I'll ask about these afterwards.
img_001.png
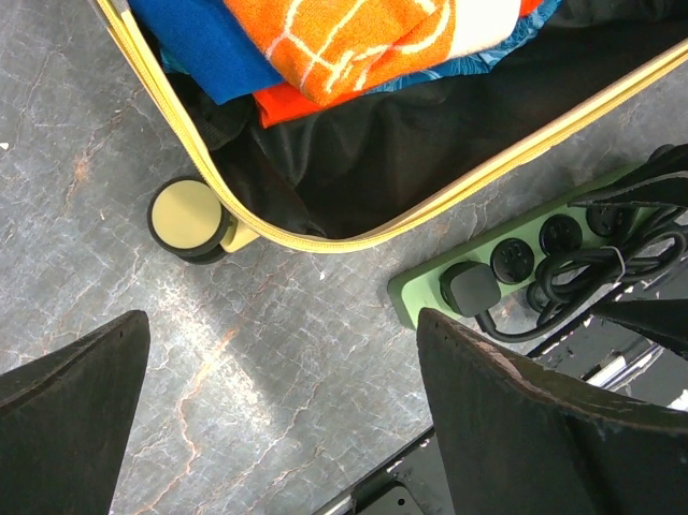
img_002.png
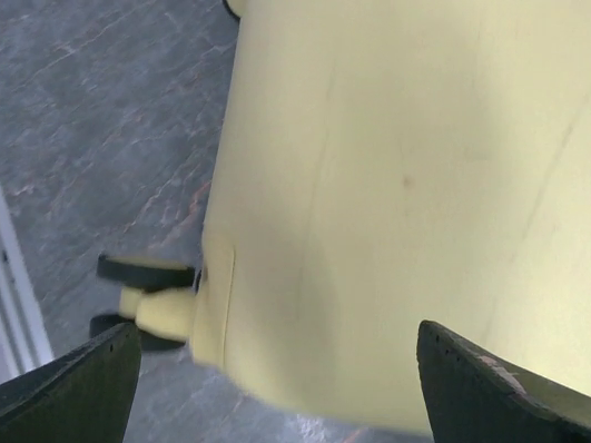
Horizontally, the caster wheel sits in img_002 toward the left.
